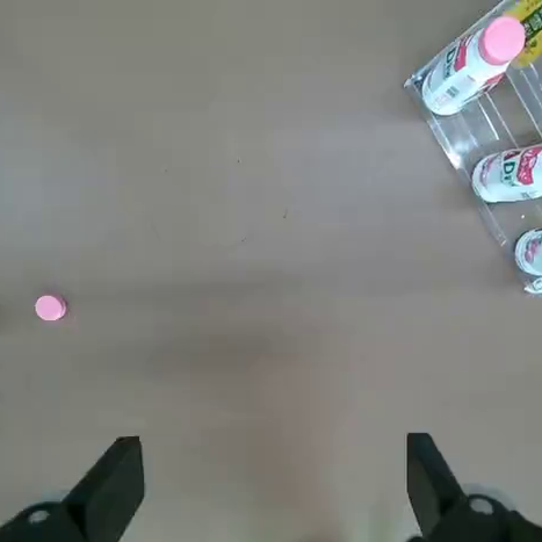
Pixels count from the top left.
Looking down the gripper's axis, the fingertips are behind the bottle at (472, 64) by 33 centimetres.
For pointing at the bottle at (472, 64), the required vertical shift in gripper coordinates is up.
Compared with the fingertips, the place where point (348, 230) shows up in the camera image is higher.
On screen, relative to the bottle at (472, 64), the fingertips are lower.
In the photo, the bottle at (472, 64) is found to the right of the gripper.
